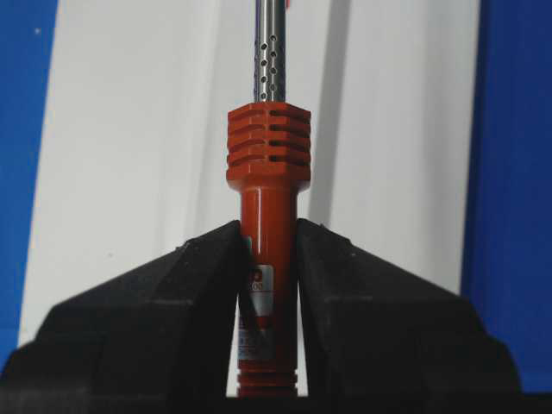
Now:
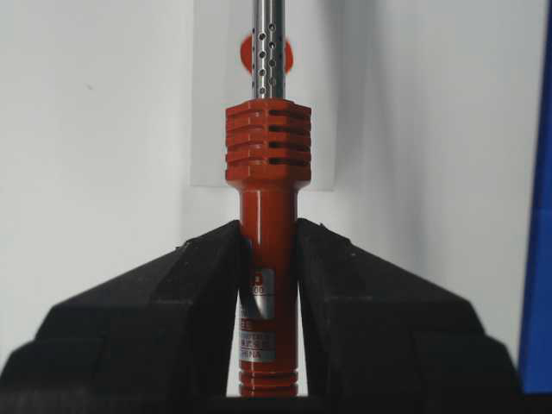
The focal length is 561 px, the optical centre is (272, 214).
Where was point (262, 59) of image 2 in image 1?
moved
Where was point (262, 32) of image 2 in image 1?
moved
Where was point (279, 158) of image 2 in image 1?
moved
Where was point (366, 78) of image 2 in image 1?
hidden
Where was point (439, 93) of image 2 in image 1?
hidden
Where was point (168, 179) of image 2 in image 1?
hidden
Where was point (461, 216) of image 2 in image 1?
hidden
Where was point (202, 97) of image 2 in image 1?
hidden
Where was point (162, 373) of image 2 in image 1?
on the gripper
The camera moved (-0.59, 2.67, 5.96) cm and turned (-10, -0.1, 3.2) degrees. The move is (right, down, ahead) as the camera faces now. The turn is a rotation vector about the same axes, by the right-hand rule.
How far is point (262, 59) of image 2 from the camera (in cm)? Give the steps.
In image 1: it moved, so can't triangulate
Estimated depth ≈ 15.7 cm
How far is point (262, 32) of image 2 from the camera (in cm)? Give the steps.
In image 1: it moved, so can't triangulate
Estimated depth ≈ 15.7 cm
